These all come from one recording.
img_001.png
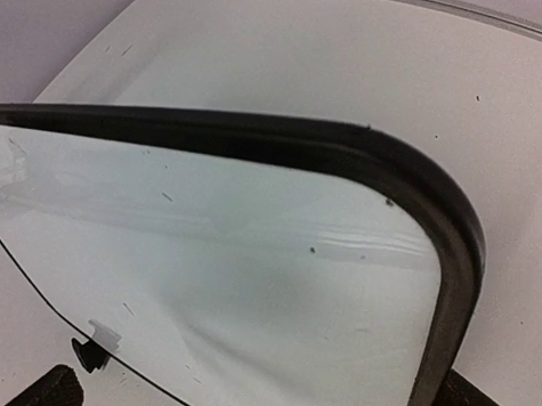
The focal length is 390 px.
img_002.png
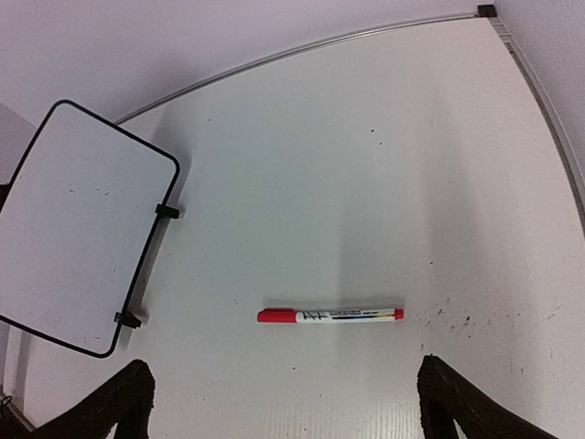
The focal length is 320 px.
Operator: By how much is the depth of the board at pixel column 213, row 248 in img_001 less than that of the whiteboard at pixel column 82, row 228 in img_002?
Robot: 26.3 cm.
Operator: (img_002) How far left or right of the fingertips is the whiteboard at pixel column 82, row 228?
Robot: 25.8 cm to the left.
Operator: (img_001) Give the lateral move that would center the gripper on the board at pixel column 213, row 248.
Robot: 0.9 cm to the left.
